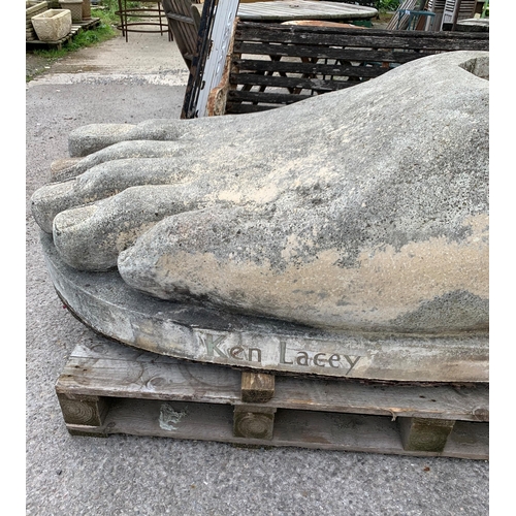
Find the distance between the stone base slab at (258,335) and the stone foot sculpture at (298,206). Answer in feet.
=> ~1.1ft
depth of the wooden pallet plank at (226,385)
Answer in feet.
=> ~6.0ft
